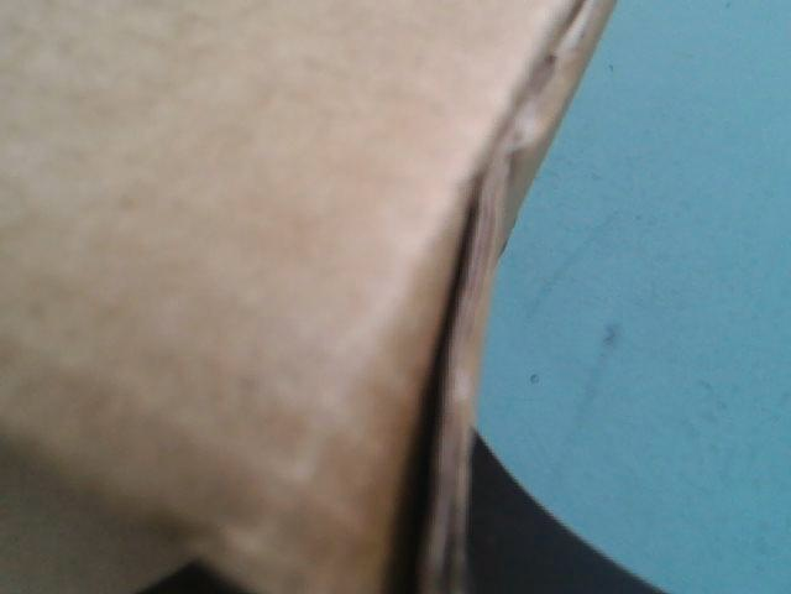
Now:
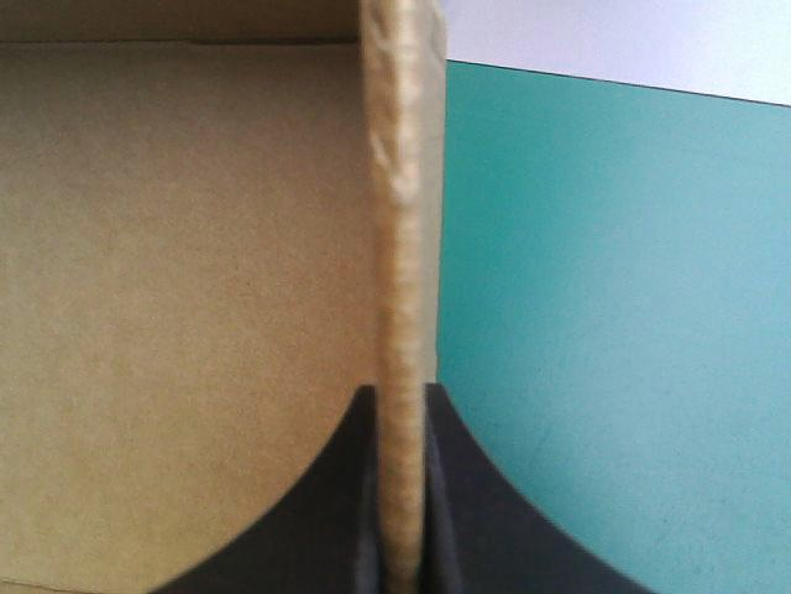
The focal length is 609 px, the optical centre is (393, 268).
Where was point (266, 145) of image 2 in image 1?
out of view
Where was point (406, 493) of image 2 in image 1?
moved
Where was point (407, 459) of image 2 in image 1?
moved
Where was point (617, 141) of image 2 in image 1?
out of view
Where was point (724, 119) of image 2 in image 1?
out of view
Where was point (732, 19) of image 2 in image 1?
out of view
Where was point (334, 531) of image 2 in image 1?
on the gripper
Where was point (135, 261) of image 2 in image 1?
out of view
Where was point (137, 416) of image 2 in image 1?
out of view
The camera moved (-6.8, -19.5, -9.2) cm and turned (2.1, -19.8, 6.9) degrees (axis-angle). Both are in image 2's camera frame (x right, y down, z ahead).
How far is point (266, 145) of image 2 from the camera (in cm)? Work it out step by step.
Match in image 1: out of view, so can't triangulate
Estimated depth ≈ 16.9 cm
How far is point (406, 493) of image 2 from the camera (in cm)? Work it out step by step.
Match in image 1: it moved, so can't triangulate
Estimated depth ≈ 8.5 cm
